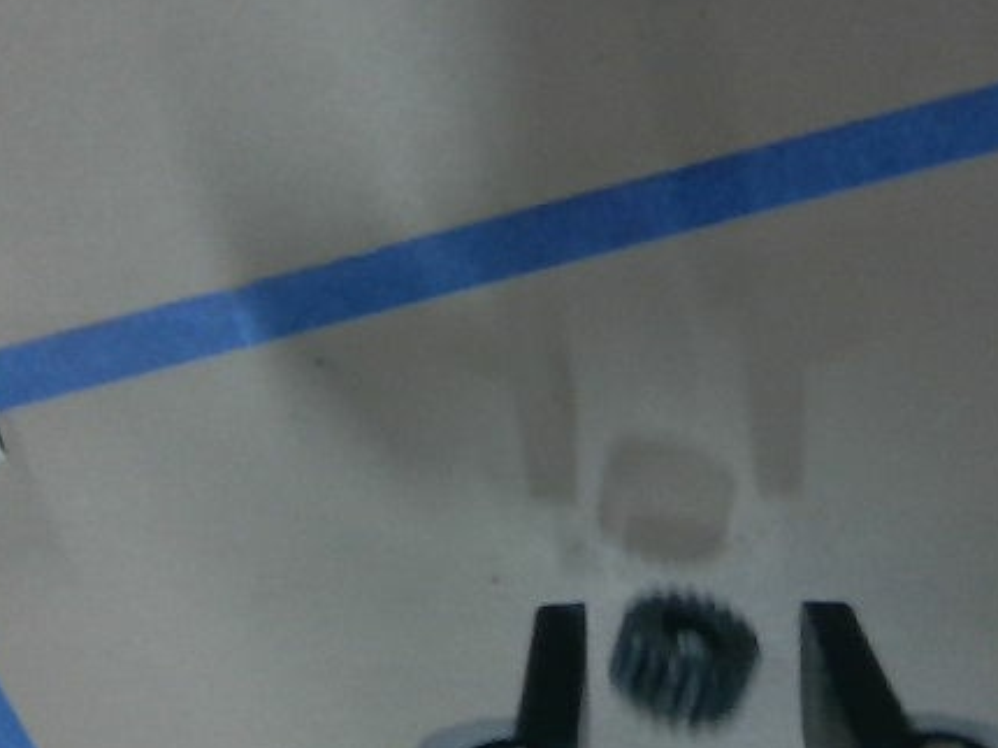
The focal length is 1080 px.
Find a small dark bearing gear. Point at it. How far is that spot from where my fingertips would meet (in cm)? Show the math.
Where the fingertips would meet: pixel (693, 669), depth: about 16.0 cm
Small dark bearing gear: pixel (683, 663), depth: about 15.0 cm
Forward = object depth - fingertip depth = 15.0 - 16.0 = -1.0 cm
Right of the fingertips: about -0.2 cm
Down from the fingertips: about -0.4 cm
Distance = sqrt(forward^2 + right^2 + down^2) = sqrt((-1.0)^2 + (-0.2)^2 + (-0.4)^2) = 1.1 cm
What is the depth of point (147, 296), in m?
0.165
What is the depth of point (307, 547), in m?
0.180
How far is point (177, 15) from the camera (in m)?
0.151
